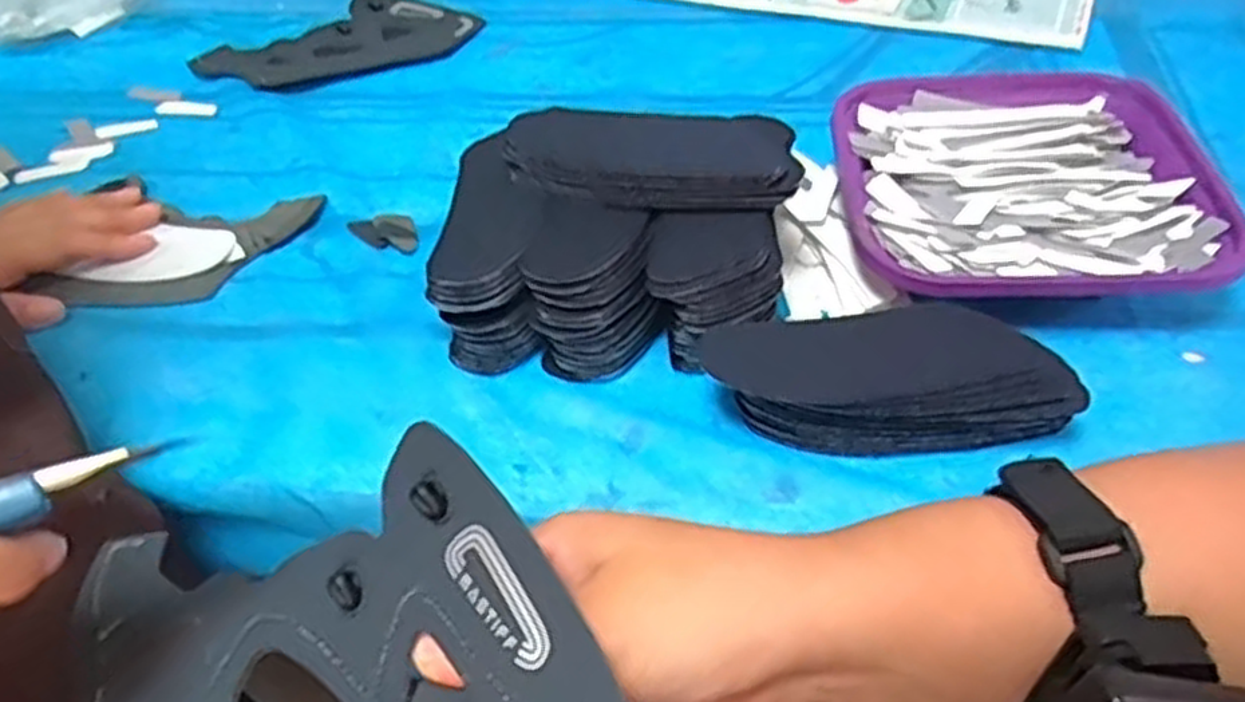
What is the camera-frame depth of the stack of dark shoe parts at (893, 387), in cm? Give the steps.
Opposite edges: (731, 393), (1070, 368)
Actual size parallel to the image plane ≈ 15.1 cm
Size in pixels = sqrt((1070 - 731)^2 + (393 - 368)^2) = 340 px
Focal length ≈ 930 px
Distance = focal length * actual size / size in pixels = 930 * 15.1 / 340 = 41.3 cm
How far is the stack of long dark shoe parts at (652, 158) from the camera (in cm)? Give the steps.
Opposite edges: (502, 155), (802, 168)
Actual size parallel to the image plane ≈ 15.1 cm
Size in pixels = sqrt((802 - 502)^2 + (168 - 155)^2) = 300 px
Distance = focal length * actual size / size in pixels = 930 * 15.1 / 300 = 46.8 cm
